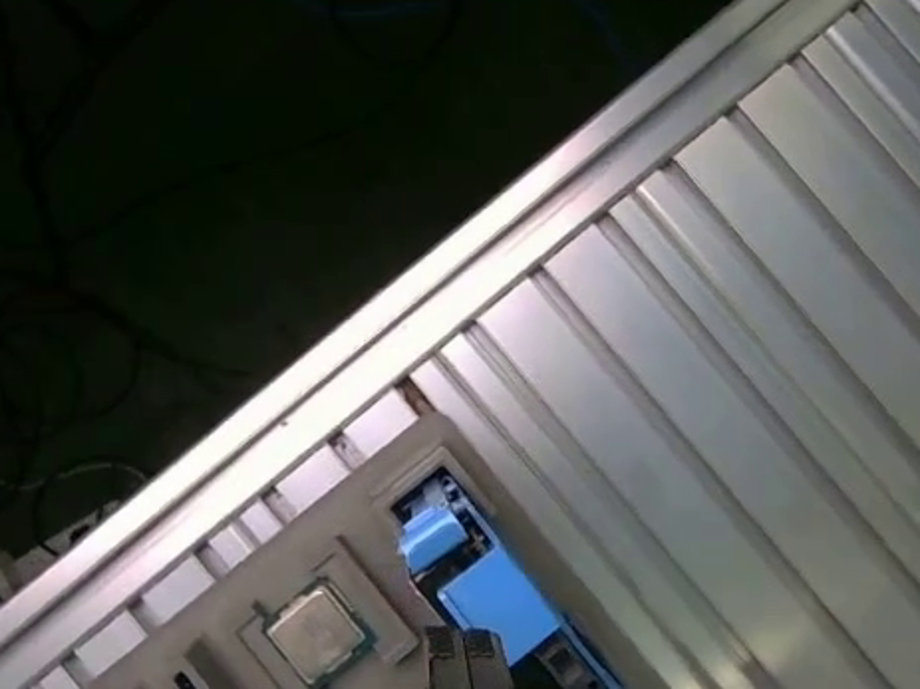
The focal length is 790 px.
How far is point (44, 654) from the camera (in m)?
0.36
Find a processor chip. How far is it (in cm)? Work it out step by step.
Position in the image: (318, 634)
Edge pixels: (291, 602), (343, 667)
Span in the image = sqrt((343 - 291)^2 + (667 - 602)^2) = 83 px
True span ≈ 3.6 cm
Depth = focal length * true span / span in the image = 790 * 3.6 / 83 = 34.3 cm
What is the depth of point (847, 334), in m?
0.36
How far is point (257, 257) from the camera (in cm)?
119.7
